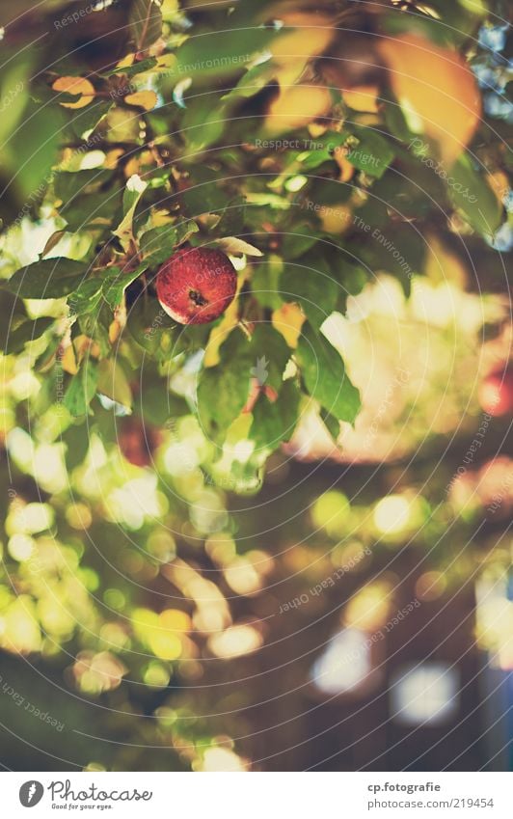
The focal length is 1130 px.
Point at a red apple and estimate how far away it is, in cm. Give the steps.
Pixel: (196, 285)
Edge pixels: (161, 305), (231, 264)
Span in pixels = √((231 - 161)² + (305 - 264)²) = 81 px
Actual span ≈ 6.5 cm
Distance = focal length × actual span / span in pixels = 1130 × 6.5 / 81 = 90.7 cm
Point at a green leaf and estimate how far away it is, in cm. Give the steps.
Pixel: (239, 375)
Edge pixels: (202, 423), (276, 332)
Span in pixels = √((276 - 202)² + (423 - 332)²) = 117 px
Actual span ≈ 9.8 cm
Distance = focal length × actual span / span in pixels = 1130 × 9.8 / 117 = 94.6 cm
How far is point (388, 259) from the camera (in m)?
0.946
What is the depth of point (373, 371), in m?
0.959
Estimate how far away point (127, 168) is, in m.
0.922
